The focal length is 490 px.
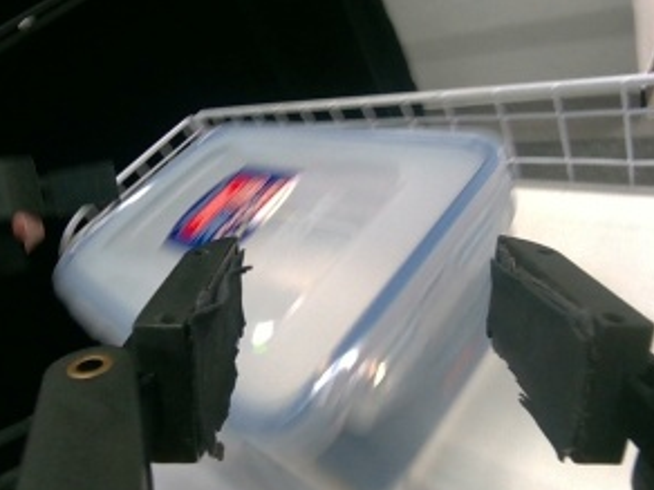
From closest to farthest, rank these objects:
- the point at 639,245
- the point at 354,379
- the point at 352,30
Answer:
1. the point at 354,379
2. the point at 639,245
3. the point at 352,30

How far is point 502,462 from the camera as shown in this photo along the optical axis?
1.095 ft

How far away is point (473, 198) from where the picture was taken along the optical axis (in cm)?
28.8

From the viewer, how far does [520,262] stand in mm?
91

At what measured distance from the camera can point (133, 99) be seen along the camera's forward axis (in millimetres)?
1059

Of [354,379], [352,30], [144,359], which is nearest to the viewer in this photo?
[144,359]

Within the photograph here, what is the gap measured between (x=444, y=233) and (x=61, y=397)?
0.238 metres

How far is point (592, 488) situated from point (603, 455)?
0.930 ft

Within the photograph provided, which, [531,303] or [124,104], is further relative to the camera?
[124,104]

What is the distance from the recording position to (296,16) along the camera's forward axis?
1.183 metres

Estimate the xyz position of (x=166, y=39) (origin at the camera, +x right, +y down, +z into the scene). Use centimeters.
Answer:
(-34.9, -44.9, 105.7)

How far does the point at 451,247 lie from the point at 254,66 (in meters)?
1.031

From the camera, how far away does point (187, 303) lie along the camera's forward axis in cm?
7.8

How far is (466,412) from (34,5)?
3.423ft

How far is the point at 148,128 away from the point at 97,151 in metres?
0.121

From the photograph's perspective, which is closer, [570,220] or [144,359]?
[144,359]

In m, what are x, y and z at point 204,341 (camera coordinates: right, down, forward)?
(-0.020, 0.015, 0.078)

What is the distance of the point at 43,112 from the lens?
97.9 cm

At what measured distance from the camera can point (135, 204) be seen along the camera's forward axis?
0.476 m

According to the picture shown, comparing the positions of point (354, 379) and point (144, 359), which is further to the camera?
point (354, 379)

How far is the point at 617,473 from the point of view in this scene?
29.9 cm

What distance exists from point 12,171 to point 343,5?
1157mm

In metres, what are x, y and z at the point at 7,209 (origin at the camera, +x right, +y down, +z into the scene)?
(-0.139, -0.016, 0.211)
